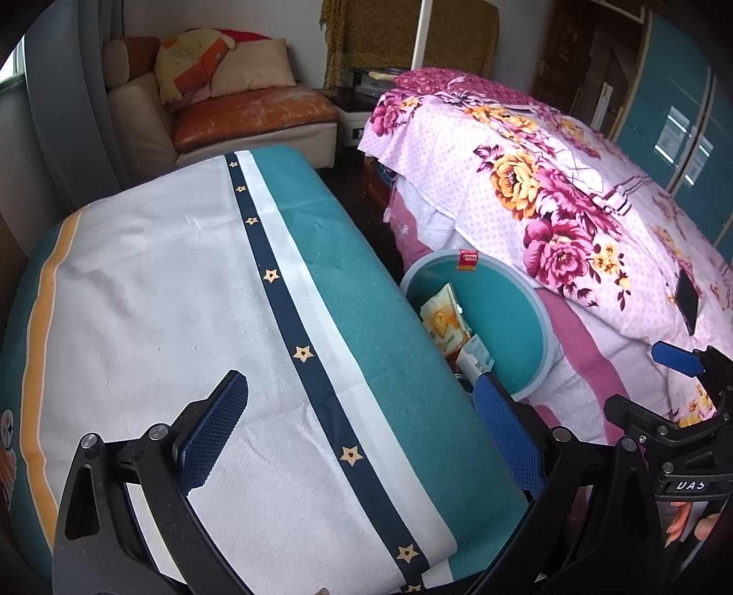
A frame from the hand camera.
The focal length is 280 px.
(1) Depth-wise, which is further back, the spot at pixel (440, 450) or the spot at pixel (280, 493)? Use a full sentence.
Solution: Of the spot at pixel (440, 450) and the spot at pixel (280, 493), the one sitting further away is the spot at pixel (440, 450).
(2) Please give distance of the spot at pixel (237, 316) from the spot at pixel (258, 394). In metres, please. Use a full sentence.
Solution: Taking depth into account, the spot at pixel (237, 316) and the spot at pixel (258, 394) are 0.077 m apart.
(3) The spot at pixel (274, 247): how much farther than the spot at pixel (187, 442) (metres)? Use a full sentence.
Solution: Measured from the camera, the spot at pixel (274, 247) sits behind the spot at pixel (187, 442) by 0.226 m.
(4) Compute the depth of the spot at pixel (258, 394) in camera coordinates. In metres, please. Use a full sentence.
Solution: The z-distance from the camera to the spot at pixel (258, 394) is 0.197 m.
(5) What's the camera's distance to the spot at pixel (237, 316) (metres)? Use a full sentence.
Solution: In this image, the depth of the spot at pixel (237, 316) is roughly 0.236 m.
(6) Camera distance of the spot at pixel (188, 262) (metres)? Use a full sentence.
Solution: From the viewpoint of this photo, the spot at pixel (188, 262) is 0.267 m away.
